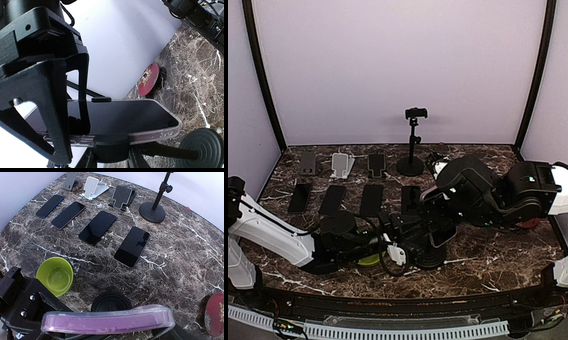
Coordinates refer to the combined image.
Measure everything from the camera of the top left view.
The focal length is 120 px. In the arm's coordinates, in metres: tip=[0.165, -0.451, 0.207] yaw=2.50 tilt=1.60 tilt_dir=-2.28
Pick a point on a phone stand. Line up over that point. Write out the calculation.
Phone stand: at (201, 141)
Going straight down, the gripper lands at: (112, 148)
Offset right in the image ≈ 0.007 m
Offset up in the image ≈ 0.045 m
Image right, in the arm's axes = (cos(yaw), sin(yaw)) = (cos(2.50), sin(2.50)) = (-0.801, 0.598)
Image up, in the arm's axes = (-sin(yaw), cos(yaw)) = (-0.598, -0.801)
Move = offset right · image right + offset up · image up = 0.007 · (-0.801, 0.598) + 0.045 · (-0.598, -0.801) = (-0.033, -0.032) m
New position = tip + move = (0.165, -0.451) + (-0.033, -0.032) = (0.132, -0.483) m
Distance to move = √((-0.033)² + (-0.032)²) = 0.046 m
Already lined up (within 0.02 m)? 0.046 ≥ 0.02, so no
